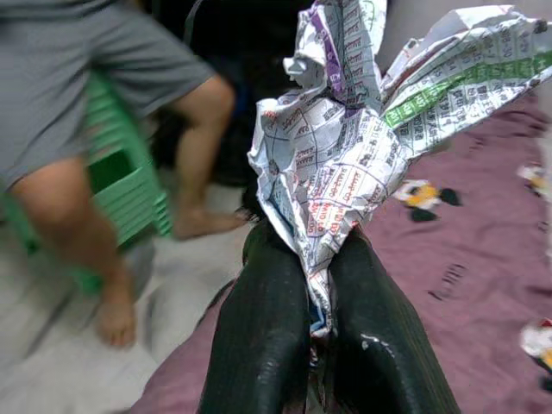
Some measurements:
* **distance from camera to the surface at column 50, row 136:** 23.2 inches
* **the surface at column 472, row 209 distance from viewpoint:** 27.6 inches
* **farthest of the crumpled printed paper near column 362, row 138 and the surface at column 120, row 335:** the surface at column 120, row 335
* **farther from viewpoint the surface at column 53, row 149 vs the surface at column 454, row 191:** the surface at column 454, row 191
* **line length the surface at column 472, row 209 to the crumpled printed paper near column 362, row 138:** 28.5 inches
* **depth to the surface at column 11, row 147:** 22.1 inches
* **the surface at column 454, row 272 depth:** 22.5 inches
